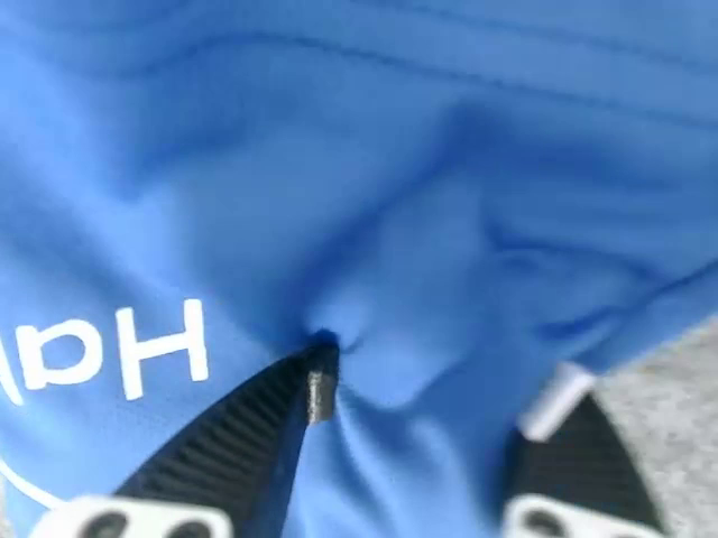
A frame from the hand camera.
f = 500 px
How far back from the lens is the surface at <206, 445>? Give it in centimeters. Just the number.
9.2
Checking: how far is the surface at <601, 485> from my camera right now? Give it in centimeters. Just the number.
8.2
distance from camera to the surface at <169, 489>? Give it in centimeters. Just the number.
8.2
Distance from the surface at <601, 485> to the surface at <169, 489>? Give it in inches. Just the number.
2.7
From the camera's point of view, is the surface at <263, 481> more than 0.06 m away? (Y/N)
Y
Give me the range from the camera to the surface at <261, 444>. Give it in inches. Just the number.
3.7
